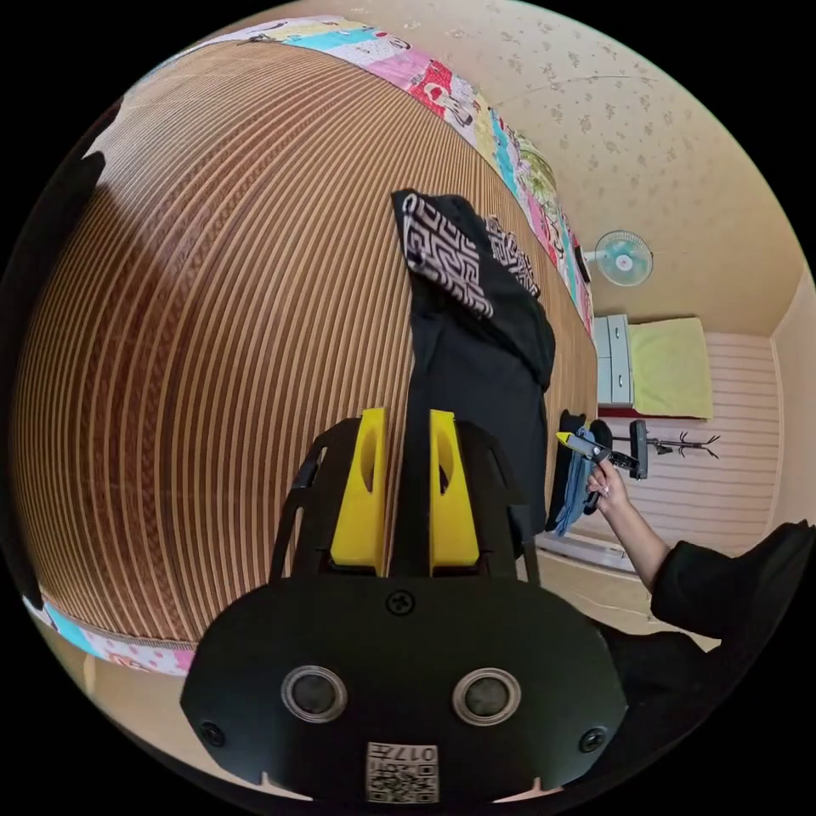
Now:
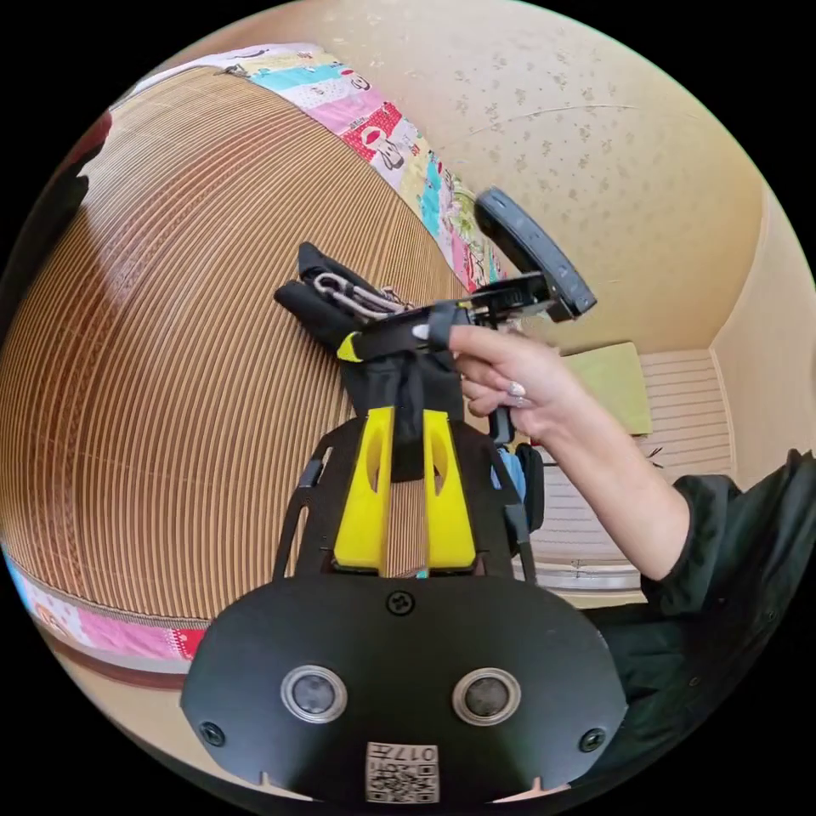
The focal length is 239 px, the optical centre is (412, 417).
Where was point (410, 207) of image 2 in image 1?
[491, 166]
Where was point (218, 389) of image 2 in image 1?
[342, 388]
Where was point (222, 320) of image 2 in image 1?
[336, 300]
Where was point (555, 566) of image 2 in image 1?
[602, 544]
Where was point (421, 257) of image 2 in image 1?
[510, 221]
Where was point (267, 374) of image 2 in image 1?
[395, 364]
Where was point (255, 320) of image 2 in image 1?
[375, 299]
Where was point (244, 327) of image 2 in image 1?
[364, 308]
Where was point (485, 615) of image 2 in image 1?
on the gripper
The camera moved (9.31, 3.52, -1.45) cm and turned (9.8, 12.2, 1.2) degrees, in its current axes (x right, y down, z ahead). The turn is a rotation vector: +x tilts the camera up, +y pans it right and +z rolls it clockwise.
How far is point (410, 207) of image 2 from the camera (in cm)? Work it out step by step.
In image 1: (491, 166)
Lens distortion: too large to triangulate
Estimated depth ≈ 50.3 cm
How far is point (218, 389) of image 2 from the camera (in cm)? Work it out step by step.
In image 1: (342, 388)
Lens distortion: too large to triangulate
Estimated depth ≈ 18.3 cm
